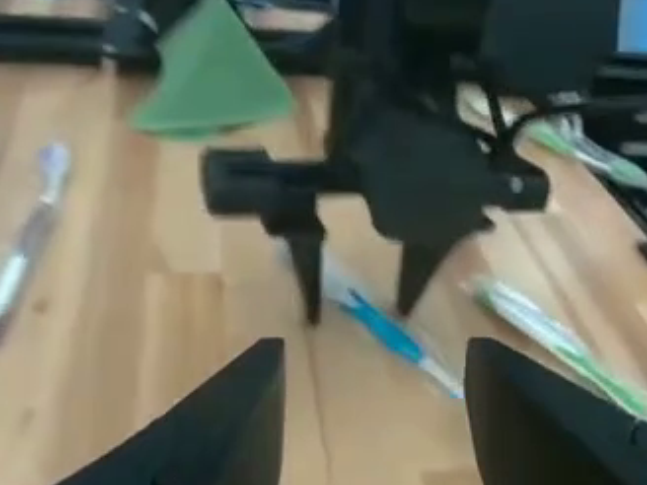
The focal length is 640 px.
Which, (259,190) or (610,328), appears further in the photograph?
(610,328)

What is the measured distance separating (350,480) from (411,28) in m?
0.200

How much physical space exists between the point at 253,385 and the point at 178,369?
26.3cm

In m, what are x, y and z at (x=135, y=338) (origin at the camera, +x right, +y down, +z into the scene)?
(-0.102, 0.052, 0.346)

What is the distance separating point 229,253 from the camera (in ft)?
1.350

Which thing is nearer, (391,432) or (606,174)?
(391,432)

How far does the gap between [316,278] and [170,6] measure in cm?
34.6

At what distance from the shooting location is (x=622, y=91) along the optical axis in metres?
0.699

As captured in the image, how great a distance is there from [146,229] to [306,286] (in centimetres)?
12.8

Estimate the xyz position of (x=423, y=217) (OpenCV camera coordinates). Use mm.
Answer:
(45, -11, 286)

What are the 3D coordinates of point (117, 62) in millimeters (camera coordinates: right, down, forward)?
(-191, -167, 596)

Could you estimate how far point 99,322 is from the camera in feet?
1.157

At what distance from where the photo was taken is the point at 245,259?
0.408 m

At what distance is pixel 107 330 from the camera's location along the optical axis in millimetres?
348

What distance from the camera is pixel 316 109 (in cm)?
58.6

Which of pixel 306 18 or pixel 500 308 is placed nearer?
pixel 500 308

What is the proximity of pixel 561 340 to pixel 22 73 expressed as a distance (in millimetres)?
503

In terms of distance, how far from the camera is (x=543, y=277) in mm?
429

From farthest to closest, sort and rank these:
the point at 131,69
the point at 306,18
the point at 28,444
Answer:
the point at 306,18, the point at 131,69, the point at 28,444

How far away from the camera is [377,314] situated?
14.95 inches

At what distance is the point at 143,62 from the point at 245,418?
57.7 cm

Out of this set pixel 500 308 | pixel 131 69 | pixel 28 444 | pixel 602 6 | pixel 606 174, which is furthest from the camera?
pixel 131 69

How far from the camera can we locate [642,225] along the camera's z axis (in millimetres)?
495
